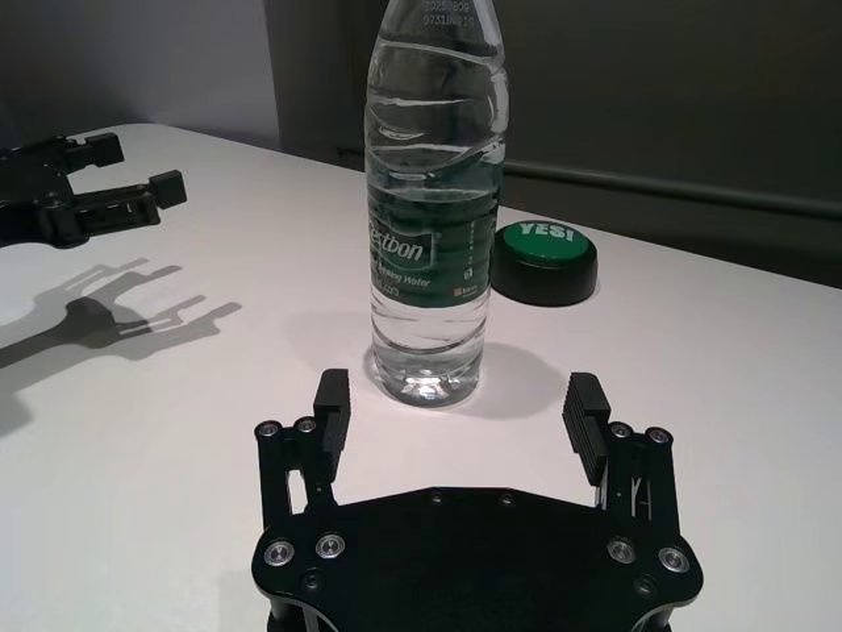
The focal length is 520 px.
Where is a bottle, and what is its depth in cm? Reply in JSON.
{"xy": [437, 108], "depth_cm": 20.5}
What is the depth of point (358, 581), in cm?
9.8
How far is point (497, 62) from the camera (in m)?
0.210
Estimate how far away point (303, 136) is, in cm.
73.7
